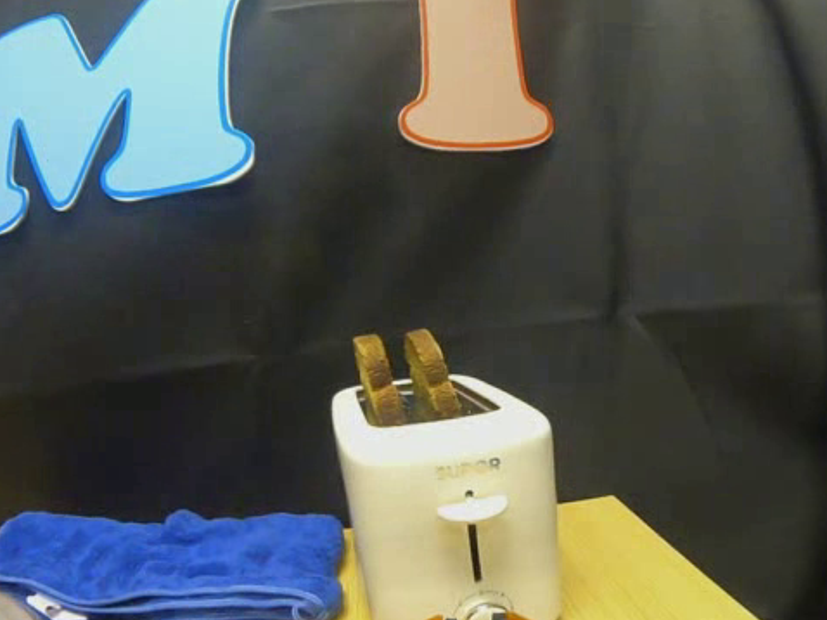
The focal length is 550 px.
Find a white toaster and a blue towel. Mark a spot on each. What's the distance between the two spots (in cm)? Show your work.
White toaster: pixel (445, 478), depth ≈ 28.4 cm
Blue towel: pixel (192, 579), depth ≈ 36.6 cm
Difference in the image plane ≈ 23.0 cm
Depth difference = 36.6 − 28.4 = 8.2 cm
Straight-line distance = √(difference in the image plane² + depth difference²) = √(23.0² + 8.2²) = 24.4 cm
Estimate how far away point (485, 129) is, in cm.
49.7
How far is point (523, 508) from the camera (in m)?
0.30
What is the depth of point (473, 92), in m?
0.48
